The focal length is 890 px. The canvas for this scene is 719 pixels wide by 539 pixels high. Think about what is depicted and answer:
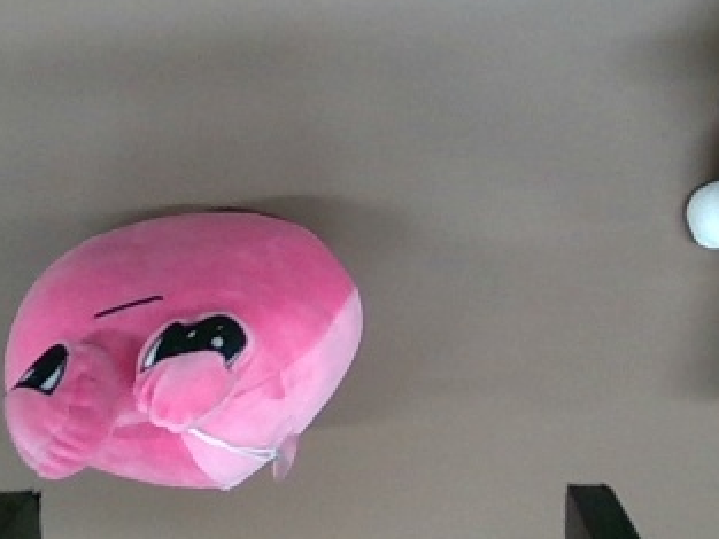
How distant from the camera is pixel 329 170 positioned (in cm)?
53.4

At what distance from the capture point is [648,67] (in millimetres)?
510

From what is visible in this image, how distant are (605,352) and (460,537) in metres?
0.16

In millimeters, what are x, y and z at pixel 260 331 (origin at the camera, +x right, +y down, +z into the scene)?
(-47, 29, 428)

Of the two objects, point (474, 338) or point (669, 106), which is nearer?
point (669, 106)

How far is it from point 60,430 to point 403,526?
30.8 centimetres

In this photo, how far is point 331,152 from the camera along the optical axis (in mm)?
530

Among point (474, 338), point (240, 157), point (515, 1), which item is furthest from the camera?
point (474, 338)

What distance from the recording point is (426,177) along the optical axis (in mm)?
535

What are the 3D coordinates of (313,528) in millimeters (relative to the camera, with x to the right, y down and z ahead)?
(-31, 174, 620)

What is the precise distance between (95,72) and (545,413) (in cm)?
35.5

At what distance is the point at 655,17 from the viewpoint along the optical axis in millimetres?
500

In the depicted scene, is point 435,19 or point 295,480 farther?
point 295,480

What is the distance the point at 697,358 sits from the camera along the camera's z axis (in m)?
0.57

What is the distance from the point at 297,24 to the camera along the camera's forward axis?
1.654 feet

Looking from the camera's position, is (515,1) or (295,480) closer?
(515,1)

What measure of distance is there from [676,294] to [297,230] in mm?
244

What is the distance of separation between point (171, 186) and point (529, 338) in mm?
243

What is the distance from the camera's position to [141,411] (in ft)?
1.37

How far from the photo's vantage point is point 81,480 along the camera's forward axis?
1.998 ft

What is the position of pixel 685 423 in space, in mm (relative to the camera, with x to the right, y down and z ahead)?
(213, 100, 590)

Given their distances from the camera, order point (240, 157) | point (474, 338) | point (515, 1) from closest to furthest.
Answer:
point (515, 1), point (240, 157), point (474, 338)

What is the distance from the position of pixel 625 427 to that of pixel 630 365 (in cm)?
4.4
